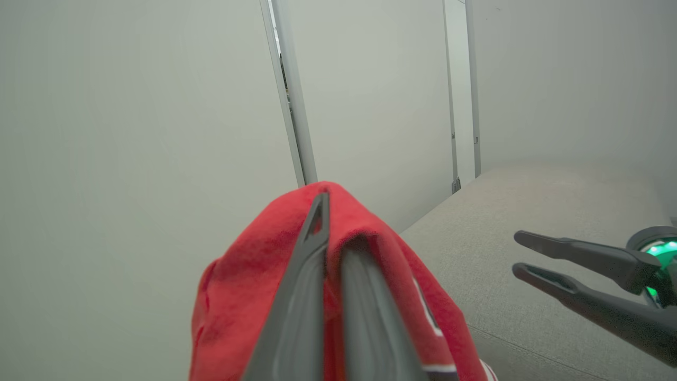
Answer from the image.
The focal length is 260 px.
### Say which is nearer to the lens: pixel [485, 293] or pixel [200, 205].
pixel [485, 293]

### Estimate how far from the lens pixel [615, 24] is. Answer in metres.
0.693 metres

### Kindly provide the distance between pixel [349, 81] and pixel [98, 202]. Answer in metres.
0.704 metres

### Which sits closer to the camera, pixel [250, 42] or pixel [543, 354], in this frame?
pixel [543, 354]

